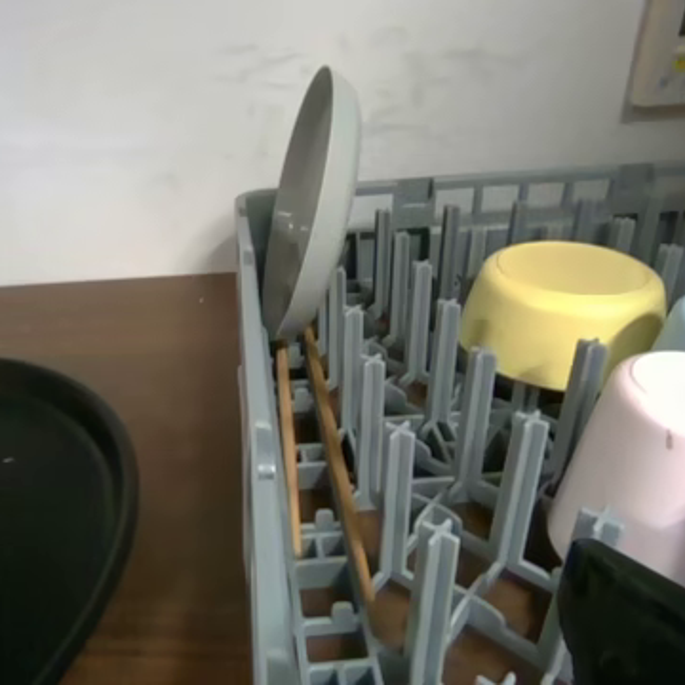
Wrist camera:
Operator: How far would the fingers have to move in a straight line to touch the chopsticks at pixel (335, 457) in centimeters?
Robot: 24.7
